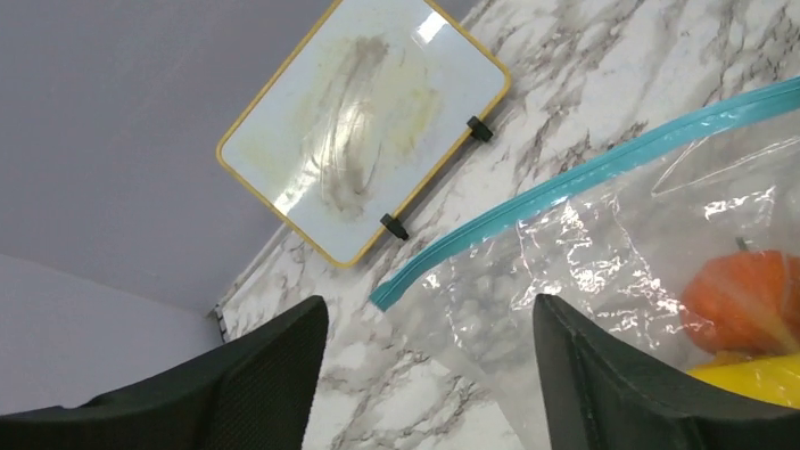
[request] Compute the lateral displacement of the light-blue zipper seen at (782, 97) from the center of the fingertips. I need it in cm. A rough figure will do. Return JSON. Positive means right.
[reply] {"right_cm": 14}
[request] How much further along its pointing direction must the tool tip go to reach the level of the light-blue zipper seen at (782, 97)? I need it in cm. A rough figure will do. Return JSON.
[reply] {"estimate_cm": 9}
